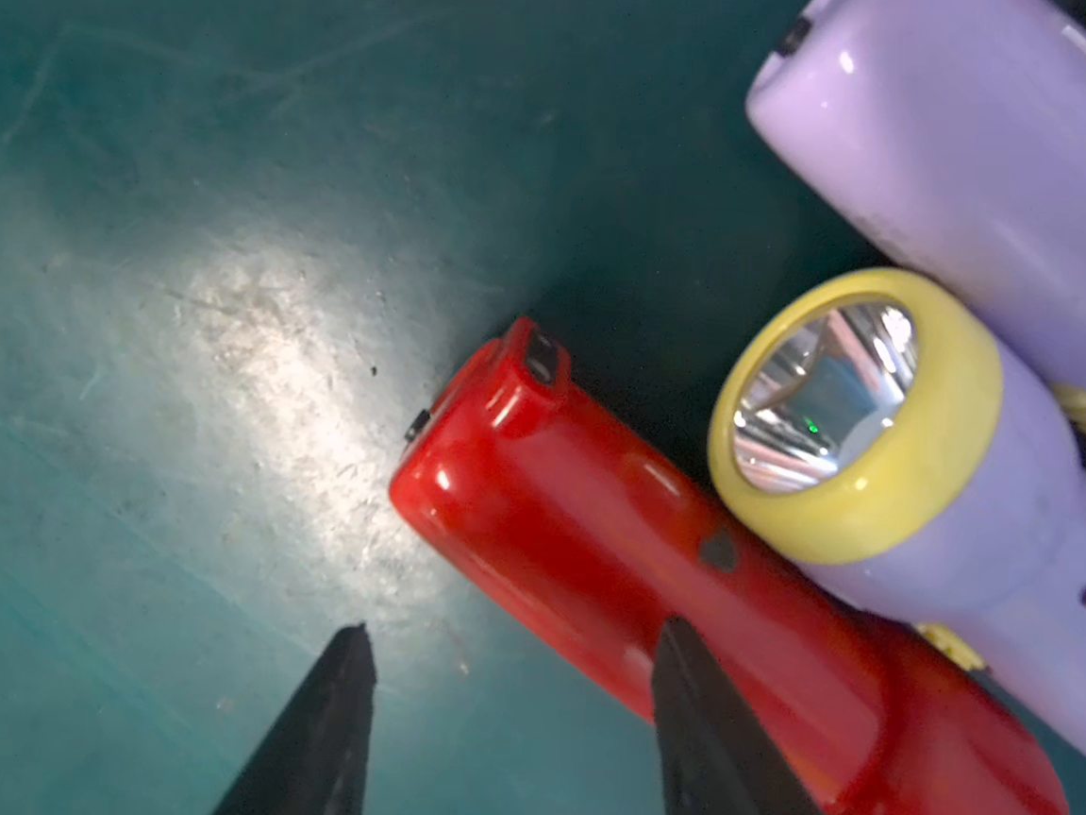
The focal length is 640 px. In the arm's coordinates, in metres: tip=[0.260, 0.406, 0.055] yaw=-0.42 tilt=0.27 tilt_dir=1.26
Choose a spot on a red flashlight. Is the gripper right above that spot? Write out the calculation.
Red flashlight: pixel (617, 559)
Where the gripper would land: (501, 527)
Gap right in the picture ~ 0.019 m
Gap up in the picture ~ 0.016 m (measured in the arm's xy plane; from this camera angle, the point appears below the landing spot)
Picture right, in the arm's axes = (cos(yaw), sin(yaw)) = (cos(-0.42), sin(-0.42)) = (0.913, -0.408)
Picture up, in the arm's axes = (-sin(yaw), cos(yaw)) = (0.408, 0.913)
Move = gap right * picture right + gap up * picture up = 0.019 * (0.913, -0.408) + 0.016 * (0.408, 0.913) = (0.024, 0.007) m
Target = tip + move = (0.260, 0.406) + (0.024, 0.007) = (0.284, 0.413) m
Length of the move = sqrt(0.024**2 + 0.007**2) = 0.025 m
Lined up (within 0.02 m)? 0.025 >= 0.02, so no
